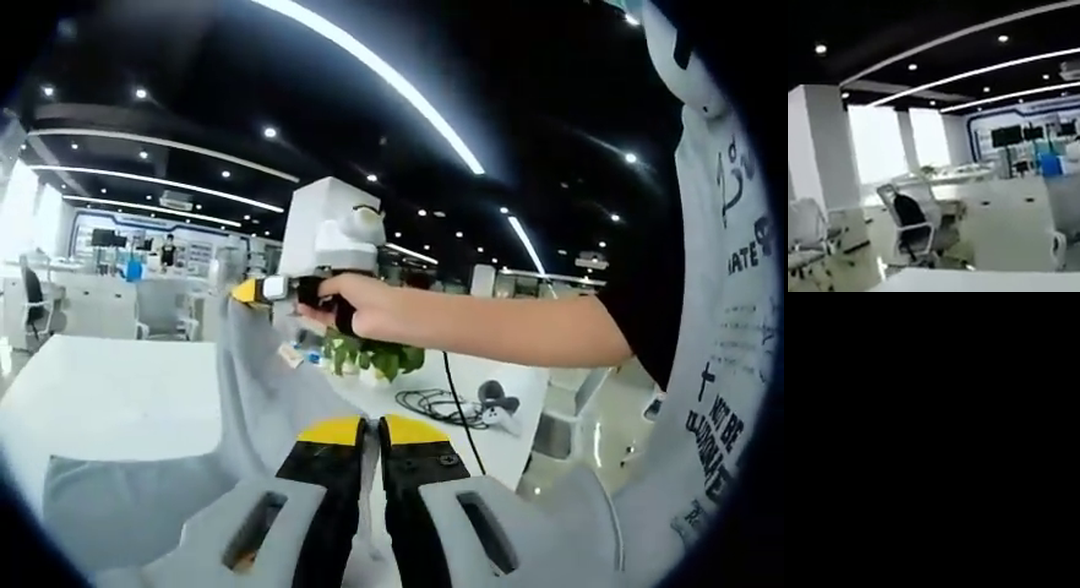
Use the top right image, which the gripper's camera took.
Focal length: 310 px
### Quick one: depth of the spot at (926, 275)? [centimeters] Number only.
101.1

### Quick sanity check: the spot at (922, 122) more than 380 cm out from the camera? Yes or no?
Yes

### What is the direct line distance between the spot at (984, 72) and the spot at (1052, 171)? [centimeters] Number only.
264.6

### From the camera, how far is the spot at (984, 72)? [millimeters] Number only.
5312

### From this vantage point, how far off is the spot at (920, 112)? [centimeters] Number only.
517.1

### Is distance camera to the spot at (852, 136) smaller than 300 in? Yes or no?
Yes

